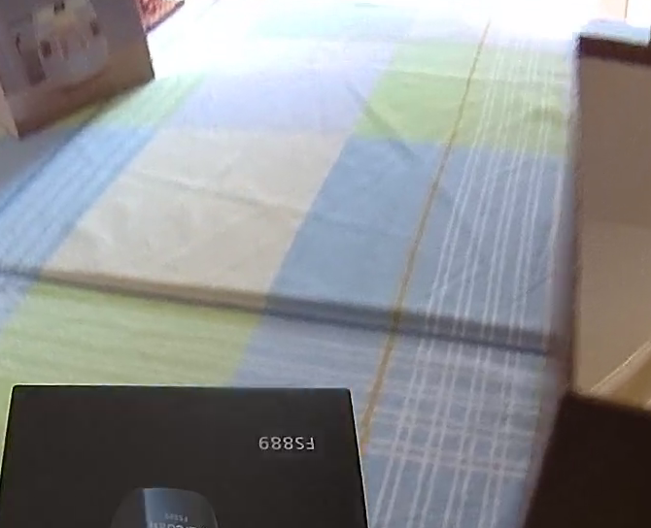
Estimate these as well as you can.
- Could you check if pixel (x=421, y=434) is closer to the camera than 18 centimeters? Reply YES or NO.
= NO
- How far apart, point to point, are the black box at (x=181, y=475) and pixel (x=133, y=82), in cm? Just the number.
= 50.7
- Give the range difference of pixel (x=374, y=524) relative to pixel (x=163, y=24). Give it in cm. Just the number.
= -41.4
